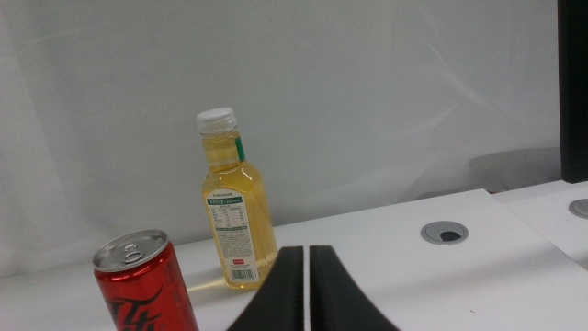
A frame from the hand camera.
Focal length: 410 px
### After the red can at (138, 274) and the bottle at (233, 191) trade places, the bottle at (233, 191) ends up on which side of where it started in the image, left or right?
left

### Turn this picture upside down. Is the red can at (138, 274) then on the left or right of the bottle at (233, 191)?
right

